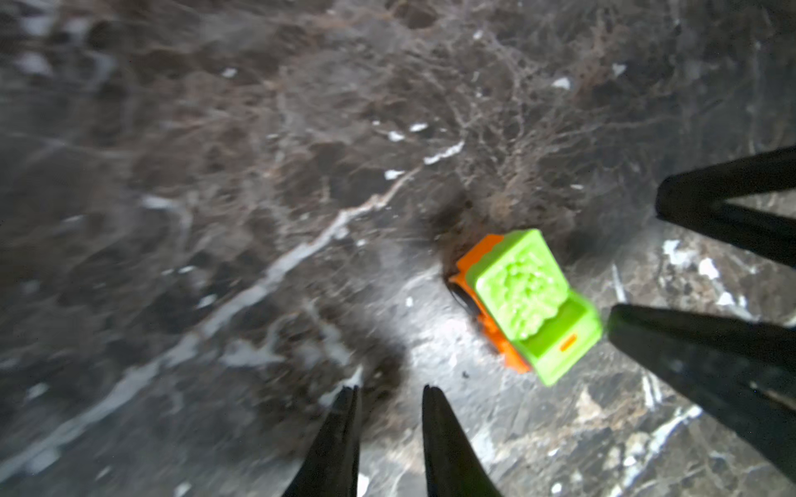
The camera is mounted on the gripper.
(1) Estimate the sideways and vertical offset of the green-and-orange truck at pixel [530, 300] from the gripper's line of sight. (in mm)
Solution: Getting the TCP in line with the green-and-orange truck at pixel [530, 300] takes 42 millimetres right and 34 millimetres up.
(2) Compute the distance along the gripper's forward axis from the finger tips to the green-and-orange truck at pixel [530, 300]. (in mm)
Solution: The green-and-orange truck at pixel [530, 300] lies ahead of the gripper tips, along the gripper axis, by 6 millimetres.
